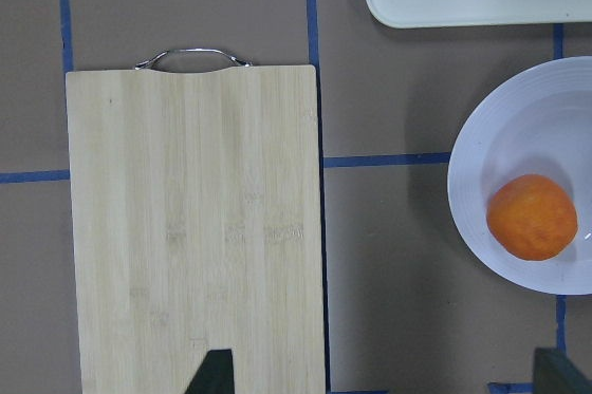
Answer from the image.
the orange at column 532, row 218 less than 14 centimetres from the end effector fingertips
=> No.
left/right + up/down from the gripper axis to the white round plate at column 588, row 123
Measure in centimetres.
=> 22.8 to the right and 8.5 up
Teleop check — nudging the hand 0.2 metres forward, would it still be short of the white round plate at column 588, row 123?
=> Yes.
